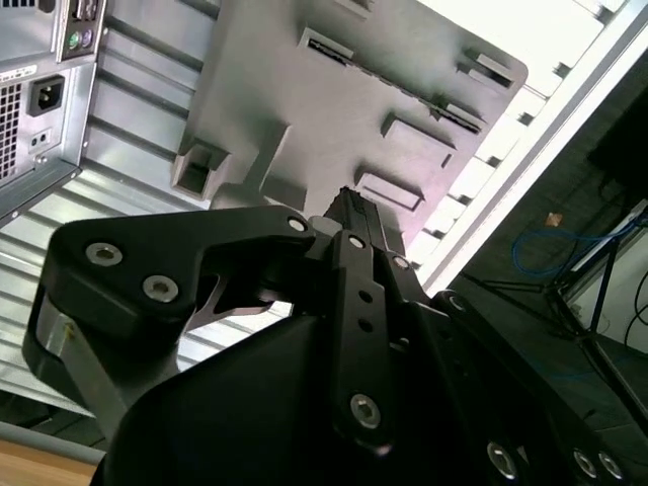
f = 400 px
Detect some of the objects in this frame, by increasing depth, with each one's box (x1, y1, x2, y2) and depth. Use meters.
1. black metal stand: [23, 189, 631, 486], 0.072 m
2. blue cable: [511, 218, 646, 277], 0.989 m
3. black metal stand: [462, 238, 648, 437], 1.074 m
4. blue cable: [520, 353, 633, 381], 1.606 m

